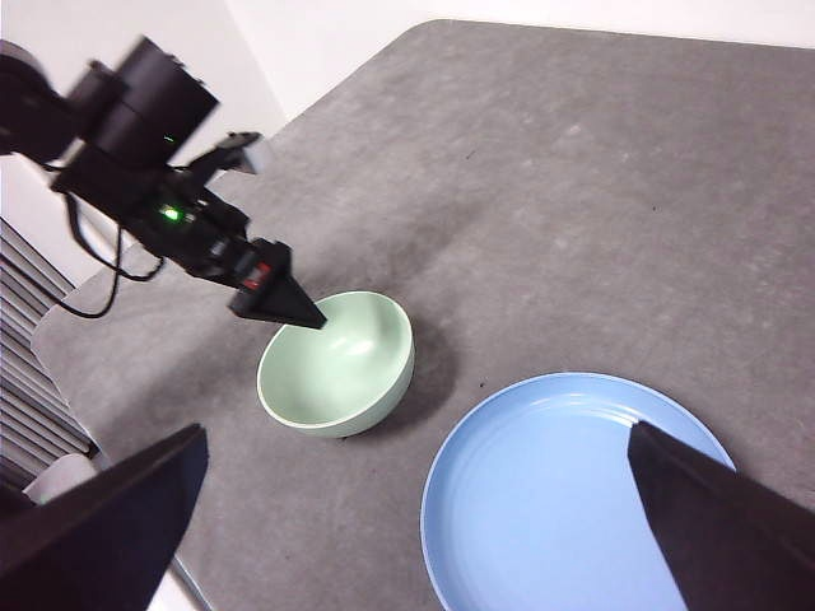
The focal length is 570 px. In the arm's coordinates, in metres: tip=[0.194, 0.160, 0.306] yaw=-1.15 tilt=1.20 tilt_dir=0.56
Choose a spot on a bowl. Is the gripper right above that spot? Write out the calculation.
Bowl: pixel (333, 381)
Where the gripper would land: below the image
Gap right in the image ≈ -0.173 m
Gap up in the image ≈ 0.257 m
Image right, in the arm's axes = (cos(yaw), sin(yaw)) = (cos(-1.15), sin(-1.15)) = (0.408, -0.913)
Image up, in the arm's axes = (-sin(yaw), cos(yaw)) = (0.913, 0.408)
Move = gap right × image right + gap up × image up = -0.173 × (0.408, -0.913) + 0.257 × (0.913, 0.408) = (0.164, 0.263) m
Target = tip + move = (0.194, 0.160) + (0.164, 0.263) = (0.358, 0.423) m
Length of the move = √(0.164² + 0.263²) = 0.310 m
Lined up (within 0.02 m)? 0.310 ≥ 0.02, so no
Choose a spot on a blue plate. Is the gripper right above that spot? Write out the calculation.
Blue plate: pixel (536, 525)
Where the gripper would land: below the image
Gap right in the image ≈ -0.012 m
Gap up in the image ≈ 0.106 m
Image right, in the arm's axes = (cos(yaw), sin(yaw)) = (cos(-1.15), sin(-1.15)) = (0.408, -0.913)
Image up, in the arm's axes = (-sin(yaw), cos(yaw)) = (0.913, 0.408)
Move = gap right × image right + gap up × image up = -0.012 × (0.408, -0.913) + 0.106 × (0.913, 0.408) = (0.092, 0.054) m
Target = tip + move = (0.194, 0.160) + (0.092, 0.054) = (0.286, 0.214) m
Length of the move = √(0.092² + 0.054²) = 0.107 m
Lined up (within 0.02 m)? 0.107 ≥ 0.02, so no
